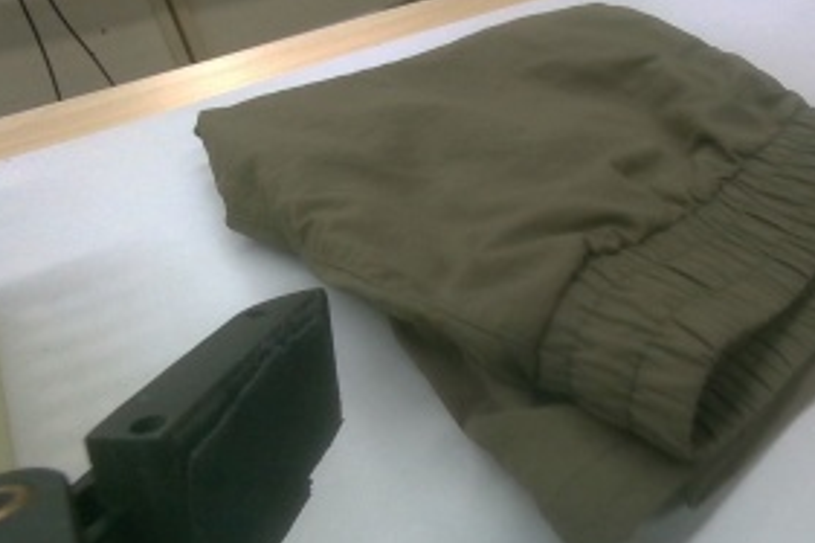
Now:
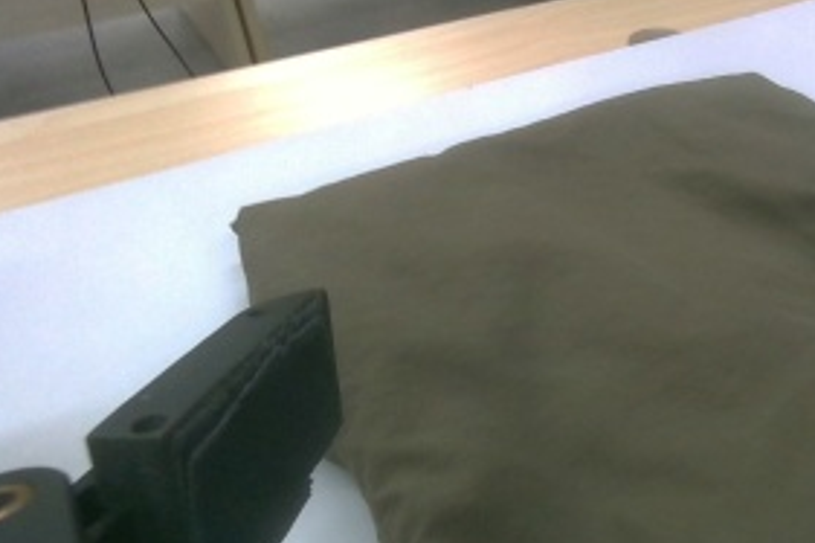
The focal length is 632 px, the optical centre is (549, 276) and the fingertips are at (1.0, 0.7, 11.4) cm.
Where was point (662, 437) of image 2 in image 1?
[502, 196]
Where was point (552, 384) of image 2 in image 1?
[428, 180]
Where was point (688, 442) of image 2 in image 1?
[519, 195]
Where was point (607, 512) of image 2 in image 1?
[460, 231]
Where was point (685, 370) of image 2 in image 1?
[522, 162]
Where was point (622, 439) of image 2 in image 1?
[474, 200]
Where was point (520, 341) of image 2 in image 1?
[406, 157]
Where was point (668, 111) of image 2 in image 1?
[524, 31]
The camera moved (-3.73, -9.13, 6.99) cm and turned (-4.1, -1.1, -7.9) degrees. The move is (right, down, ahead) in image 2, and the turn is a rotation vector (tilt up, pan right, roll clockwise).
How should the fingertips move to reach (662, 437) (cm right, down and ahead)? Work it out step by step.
Match in image 1: (502, 196)
Lens distortion: small
With the camera's turn undone = (502, 196) rotated by (4.1, 1.1, 7.9) degrees = (528, 145)
Shift in y = 145 - 437 = -292 px
Pixels from centre = 145 - 276 = -131 px
Depth = (focal length * move down - pixels from centre * move ahead) / shift = (632 * (-9.13) - (-131) * 6.99) / (-292) = (-5770.16 - (-915.69)) / (-292) = -4854.47 / (-292) = 16.6 cm
Right of the camera = (x - centre x) * depth / focal length = (662 - 549) * 16.6 / 632 = 3.0 cm
Down from the camera = (y - centre y) * depth / focal length = (437 - 276) * 16.6 / 632 = 4.2 cm
From the fingertips = (right, down, depth) - fingertips = (3.0, 4.2, 16.6) - (1.0, 0.7, 11.4) = (2.0, 3.5, 5.2) cm
Between the fingers? no
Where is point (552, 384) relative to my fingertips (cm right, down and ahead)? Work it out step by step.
Match in image 1: (428, 180)
Lens distortion: small
With the camera's turn undone = (428, 180) rotated by (4.1, 1.1, 7.9) degrees = (456, 119)
Shift in y = 119 - 384 = -265 px
Pixels from centre = 119 - 276 = -157 px
Depth = (focal length * move down - pixels from centre * move ahead) / shift = (632 * (-9.13) - (-157) * 6.99) / (-265) = (-5770.16 - (-1097.43)) / (-265) = -4672.73 / (-265) = 17.6 cm
Right of the camera = (x - centre x) * depth / focal length = (552 - 549) * 17.6 / 632 = 0.1 cm
Down from the camera = (y - centre y) * depth / focal length = (384 - 276) * 17.6 / 632 = 3.0 cm
From the fingertips = (right, down, depth) - fingertips = (0.1, 3.0, 17.6) - (1.0, 0.7, 11.4) = (-0.9, 2.3, 6.2) cm
Between the fingers? no
